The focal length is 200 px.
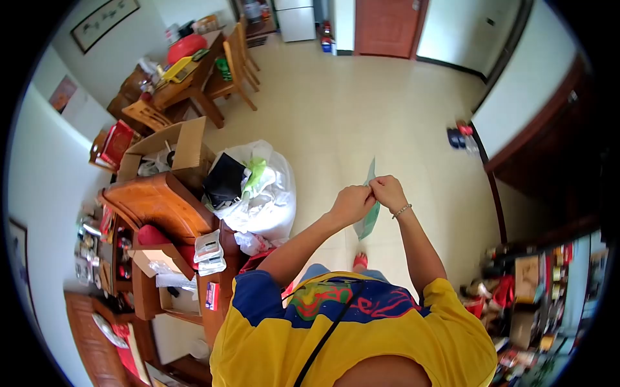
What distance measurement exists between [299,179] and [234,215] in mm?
1056

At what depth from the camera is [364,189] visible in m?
0.431

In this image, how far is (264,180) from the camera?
40.17 inches

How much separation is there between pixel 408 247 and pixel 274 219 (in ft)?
2.549

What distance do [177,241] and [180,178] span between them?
462 mm

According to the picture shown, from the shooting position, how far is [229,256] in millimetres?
1054

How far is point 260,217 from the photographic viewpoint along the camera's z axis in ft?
3.231

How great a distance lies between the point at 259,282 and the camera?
0.324 meters

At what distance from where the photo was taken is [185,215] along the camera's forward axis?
30.88 inches

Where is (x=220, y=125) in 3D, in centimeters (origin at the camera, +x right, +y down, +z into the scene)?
(-98.6, -77.4, 187.4)

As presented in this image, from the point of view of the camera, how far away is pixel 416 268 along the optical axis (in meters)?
0.375

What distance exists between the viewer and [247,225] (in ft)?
3.112

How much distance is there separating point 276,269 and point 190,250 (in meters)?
0.910

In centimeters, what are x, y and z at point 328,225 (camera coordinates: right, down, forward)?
(3.3, 6.0, 40.5)

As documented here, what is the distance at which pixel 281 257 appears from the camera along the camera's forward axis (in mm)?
398

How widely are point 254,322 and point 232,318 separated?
0.110 ft

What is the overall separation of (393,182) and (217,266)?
0.825 meters

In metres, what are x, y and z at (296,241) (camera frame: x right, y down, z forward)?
(-0.032, 0.095, 0.407)

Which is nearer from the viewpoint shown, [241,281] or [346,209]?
[241,281]
